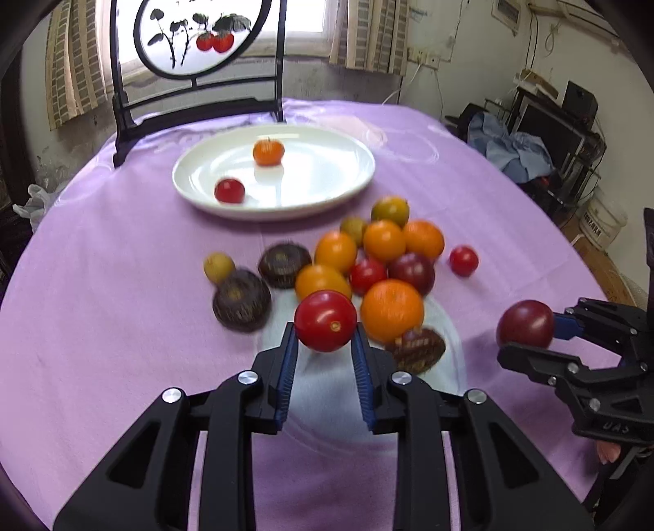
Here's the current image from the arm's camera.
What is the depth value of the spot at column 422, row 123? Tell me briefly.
Roughly 51.5 centimeters from the viewpoint.
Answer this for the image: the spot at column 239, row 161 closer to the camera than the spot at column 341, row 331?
No.
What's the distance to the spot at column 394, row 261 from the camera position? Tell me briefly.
About 19.5 centimeters.
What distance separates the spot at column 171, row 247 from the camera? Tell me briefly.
Looks like 21.4 centimeters.
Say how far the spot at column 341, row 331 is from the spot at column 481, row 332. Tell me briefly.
About 15.5 centimeters, straight-line.
